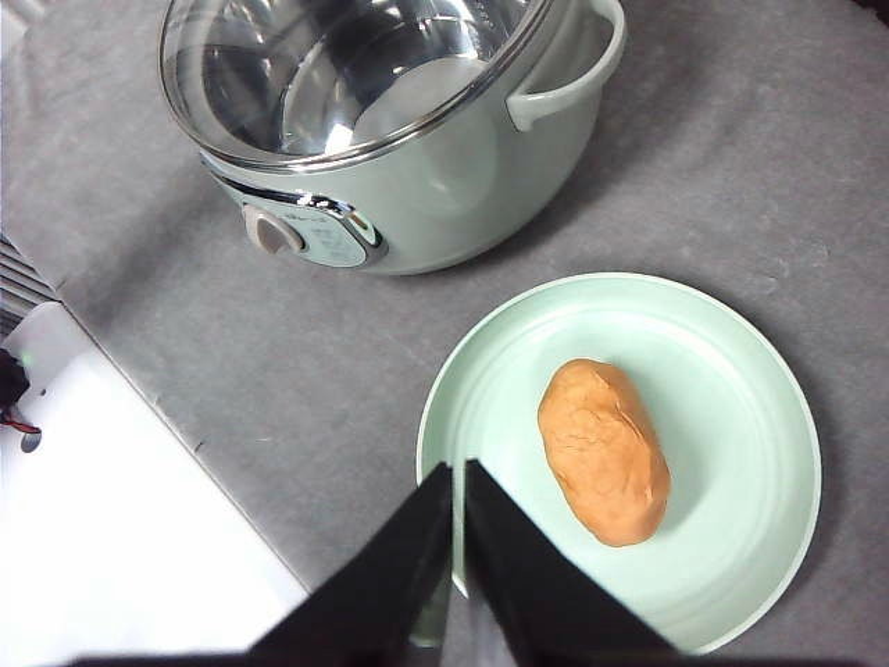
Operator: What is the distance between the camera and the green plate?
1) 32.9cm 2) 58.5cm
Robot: 1
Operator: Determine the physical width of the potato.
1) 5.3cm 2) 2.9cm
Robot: 1
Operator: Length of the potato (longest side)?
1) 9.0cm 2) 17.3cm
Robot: 1
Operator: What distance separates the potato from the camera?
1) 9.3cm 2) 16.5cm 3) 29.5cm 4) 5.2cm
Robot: 3
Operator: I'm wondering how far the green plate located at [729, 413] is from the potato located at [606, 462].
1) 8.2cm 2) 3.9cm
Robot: 1
